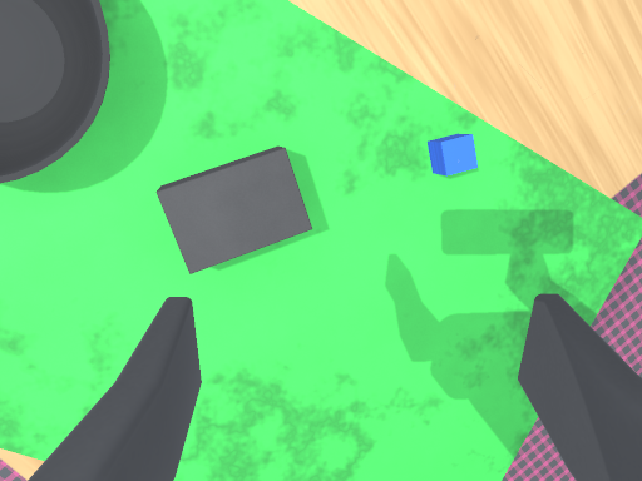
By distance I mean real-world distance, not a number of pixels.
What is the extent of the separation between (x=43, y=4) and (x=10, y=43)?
2.4 cm

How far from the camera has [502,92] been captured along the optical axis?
308 mm

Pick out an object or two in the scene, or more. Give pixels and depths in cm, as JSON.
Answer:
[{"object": "block", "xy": [235, 208], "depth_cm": 25.9}]

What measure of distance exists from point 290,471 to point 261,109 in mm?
224

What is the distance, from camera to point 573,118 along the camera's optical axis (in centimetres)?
32.1

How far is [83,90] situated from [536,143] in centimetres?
25.6

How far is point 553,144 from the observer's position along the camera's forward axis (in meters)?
0.322

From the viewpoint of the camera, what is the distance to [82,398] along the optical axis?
0.293 meters

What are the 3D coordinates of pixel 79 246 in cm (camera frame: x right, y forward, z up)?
(-12.8, 27.6, -0.3)

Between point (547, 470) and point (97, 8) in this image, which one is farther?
point (547, 470)

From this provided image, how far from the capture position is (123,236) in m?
0.279

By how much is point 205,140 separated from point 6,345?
0.501ft

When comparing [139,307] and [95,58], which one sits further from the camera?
[139,307]

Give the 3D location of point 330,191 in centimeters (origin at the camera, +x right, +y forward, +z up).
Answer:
(0.5, 29.8, 2.8)

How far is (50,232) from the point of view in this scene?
0.890ft

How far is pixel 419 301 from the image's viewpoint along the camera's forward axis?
325 millimetres

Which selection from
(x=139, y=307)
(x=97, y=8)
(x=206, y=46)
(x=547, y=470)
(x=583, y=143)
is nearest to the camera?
(x=97, y=8)

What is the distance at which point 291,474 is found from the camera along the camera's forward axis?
331 mm
